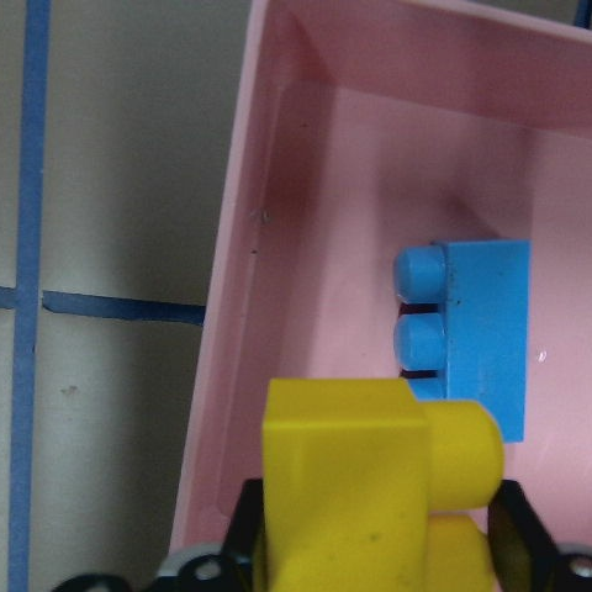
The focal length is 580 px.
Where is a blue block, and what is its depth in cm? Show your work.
Pixel: (469, 342)
Opposite edges: (395, 341), (526, 341)
Span in pixels = 526 - 395 = 131 px
Actual span ≈ 6.0 cm
Depth = focal length * actual span / span in pixels = 580 * 6.0 / 131 = 26.6 cm
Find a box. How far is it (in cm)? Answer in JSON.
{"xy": [401, 123], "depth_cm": 26.8}
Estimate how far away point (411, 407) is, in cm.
13.3
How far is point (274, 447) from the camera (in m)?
0.12
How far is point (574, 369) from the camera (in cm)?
31.2
